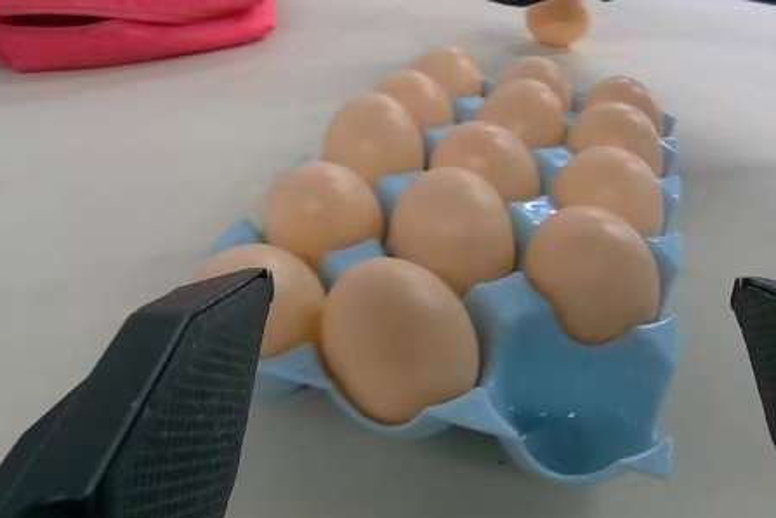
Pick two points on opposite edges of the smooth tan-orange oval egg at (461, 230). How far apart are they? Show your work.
Real size ≈ 3.5 cm
Opposite edges: (403, 195), (513, 262)
Size in pixels = √((513 - 403)² + (262 - 195)²) = 129 px
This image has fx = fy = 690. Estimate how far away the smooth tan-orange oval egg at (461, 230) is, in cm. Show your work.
Depth = focal length · real size / size in pixels = 690 · 3.5 / 129 = 18.7 cm
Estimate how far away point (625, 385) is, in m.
0.163
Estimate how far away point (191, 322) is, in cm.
7.3
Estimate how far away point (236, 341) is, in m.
0.086
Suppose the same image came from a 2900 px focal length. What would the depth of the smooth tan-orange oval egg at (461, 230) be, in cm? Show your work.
Depth = focal length · real size / size in pixels = 2900 · 3.5 / 129 = 78.7 cm
